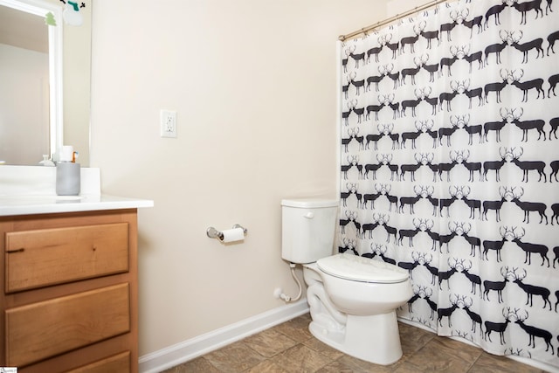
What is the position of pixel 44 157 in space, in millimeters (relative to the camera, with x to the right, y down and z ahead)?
(-904, -111, 1196)

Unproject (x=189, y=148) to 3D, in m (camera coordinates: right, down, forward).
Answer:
(-0.45, -0.19, 1.56)

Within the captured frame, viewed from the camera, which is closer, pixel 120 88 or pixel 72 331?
pixel 72 331

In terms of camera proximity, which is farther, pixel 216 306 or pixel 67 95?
pixel 216 306

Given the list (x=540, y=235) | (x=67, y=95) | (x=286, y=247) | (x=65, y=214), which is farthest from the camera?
(x=286, y=247)

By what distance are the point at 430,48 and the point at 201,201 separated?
158 cm

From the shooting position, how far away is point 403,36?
76.2 inches

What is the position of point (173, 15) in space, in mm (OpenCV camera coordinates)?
(-503, -812, 1478)

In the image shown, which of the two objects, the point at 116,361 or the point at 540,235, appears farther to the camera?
the point at 540,235

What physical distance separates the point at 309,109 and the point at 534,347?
1769 millimetres

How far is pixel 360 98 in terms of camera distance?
2.17 m

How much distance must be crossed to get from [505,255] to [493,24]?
1169 millimetres

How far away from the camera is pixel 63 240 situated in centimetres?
83

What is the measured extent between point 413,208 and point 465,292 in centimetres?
52

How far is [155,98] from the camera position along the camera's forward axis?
1.45 meters

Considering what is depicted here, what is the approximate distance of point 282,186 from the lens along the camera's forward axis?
6.53 ft

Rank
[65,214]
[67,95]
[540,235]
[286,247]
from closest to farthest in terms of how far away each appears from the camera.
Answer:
[65,214]
[67,95]
[540,235]
[286,247]

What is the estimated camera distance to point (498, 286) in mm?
1574

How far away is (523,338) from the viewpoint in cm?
153

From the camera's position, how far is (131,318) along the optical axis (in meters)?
0.98

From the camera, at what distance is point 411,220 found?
6.28 feet

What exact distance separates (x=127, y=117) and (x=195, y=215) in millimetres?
557

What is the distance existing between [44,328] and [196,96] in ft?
3.76
